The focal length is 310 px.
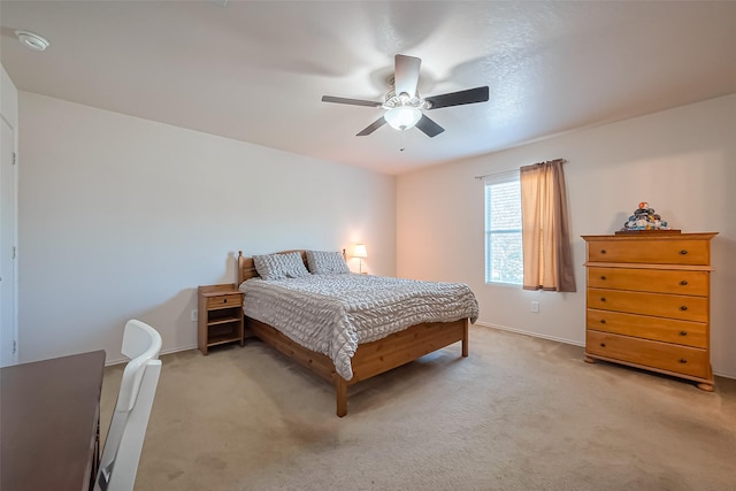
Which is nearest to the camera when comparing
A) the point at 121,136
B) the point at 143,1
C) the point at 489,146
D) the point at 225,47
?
the point at 143,1

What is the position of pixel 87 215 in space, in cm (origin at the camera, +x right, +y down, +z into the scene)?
(-272, -29, 297)

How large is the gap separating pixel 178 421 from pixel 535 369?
3.00 metres

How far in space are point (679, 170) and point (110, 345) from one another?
5.88 meters

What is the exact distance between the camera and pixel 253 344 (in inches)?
145

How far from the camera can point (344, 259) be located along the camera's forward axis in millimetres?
4824

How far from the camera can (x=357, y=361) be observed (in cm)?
230

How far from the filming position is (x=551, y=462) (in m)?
1.70

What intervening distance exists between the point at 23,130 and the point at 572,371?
5.42 metres

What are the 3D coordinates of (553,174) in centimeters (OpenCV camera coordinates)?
(225, -87, 371)

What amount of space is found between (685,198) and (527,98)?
1873 millimetres

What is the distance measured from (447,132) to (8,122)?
400 centimetres

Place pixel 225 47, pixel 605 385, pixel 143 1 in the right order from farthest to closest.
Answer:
1. pixel 605 385
2. pixel 225 47
3. pixel 143 1

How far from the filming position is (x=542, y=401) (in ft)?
7.67

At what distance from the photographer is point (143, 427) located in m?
0.73

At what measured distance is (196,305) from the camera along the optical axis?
3.58 m

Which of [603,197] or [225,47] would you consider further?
[603,197]

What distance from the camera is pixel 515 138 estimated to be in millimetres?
3773

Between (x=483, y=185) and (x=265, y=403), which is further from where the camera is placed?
(x=483, y=185)

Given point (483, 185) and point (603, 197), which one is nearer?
point (603, 197)

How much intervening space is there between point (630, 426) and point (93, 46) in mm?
4390

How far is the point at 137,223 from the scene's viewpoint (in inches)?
127

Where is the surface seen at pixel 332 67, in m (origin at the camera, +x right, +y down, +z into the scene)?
(-0.26, -1.32, 2.26)
